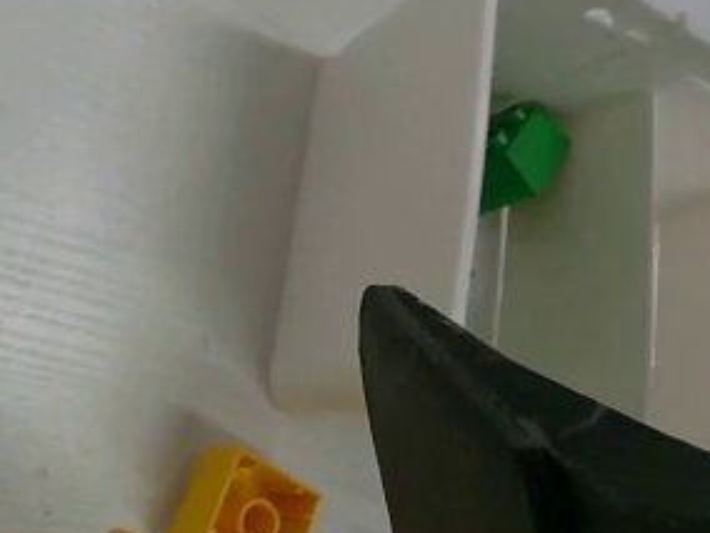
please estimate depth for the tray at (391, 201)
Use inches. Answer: The camera is 10.6in from the tray at (391, 201).
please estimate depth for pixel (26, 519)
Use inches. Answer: The camera is 9.8in from pixel (26, 519).
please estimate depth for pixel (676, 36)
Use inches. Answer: The camera is 12.3in from pixel (676, 36).
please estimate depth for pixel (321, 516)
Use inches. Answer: The camera is 12.2in from pixel (321, 516).
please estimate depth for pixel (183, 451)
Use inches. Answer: The camera is 11.1in from pixel (183, 451).
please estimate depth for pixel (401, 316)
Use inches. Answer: The camera is 5.2in from pixel (401, 316).
